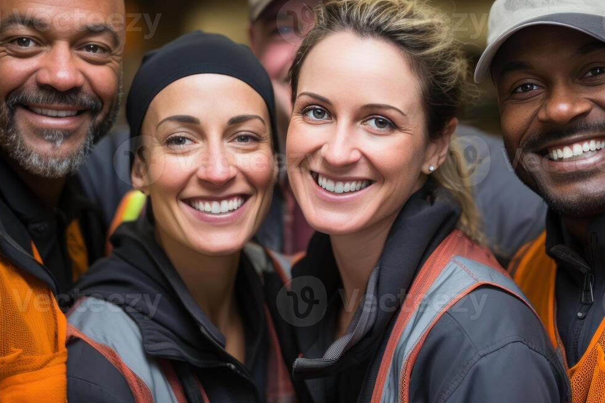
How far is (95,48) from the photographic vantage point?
2045 millimetres

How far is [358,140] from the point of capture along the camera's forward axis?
166 centimetres

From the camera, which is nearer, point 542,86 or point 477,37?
point 542,86

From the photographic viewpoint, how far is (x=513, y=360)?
4.49 feet

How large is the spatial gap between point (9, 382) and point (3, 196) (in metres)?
0.49

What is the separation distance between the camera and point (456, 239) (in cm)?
170

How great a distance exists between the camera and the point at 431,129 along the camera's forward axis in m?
1.73

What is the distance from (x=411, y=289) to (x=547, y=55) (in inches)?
24.6

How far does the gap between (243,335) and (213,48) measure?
784mm

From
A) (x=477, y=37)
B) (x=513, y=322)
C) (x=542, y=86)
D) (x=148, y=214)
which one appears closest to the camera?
(x=513, y=322)

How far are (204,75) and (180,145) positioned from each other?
0.60ft

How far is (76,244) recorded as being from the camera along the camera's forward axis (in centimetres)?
226

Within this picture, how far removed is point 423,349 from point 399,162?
1.42 feet

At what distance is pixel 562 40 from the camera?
5.45ft

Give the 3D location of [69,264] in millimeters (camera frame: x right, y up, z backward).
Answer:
(-657, -176, -2144)

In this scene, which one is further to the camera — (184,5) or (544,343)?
(184,5)

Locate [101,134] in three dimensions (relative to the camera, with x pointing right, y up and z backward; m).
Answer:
(-0.56, 0.19, -2.11)

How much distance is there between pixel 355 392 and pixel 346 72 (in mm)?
729

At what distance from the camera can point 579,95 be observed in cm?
166

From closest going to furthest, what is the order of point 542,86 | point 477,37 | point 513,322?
point 513,322, point 542,86, point 477,37

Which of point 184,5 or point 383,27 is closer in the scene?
point 383,27

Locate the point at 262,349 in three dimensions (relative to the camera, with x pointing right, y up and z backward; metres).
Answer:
(-0.11, -0.40, -2.03)

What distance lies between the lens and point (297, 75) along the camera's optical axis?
1.84 m
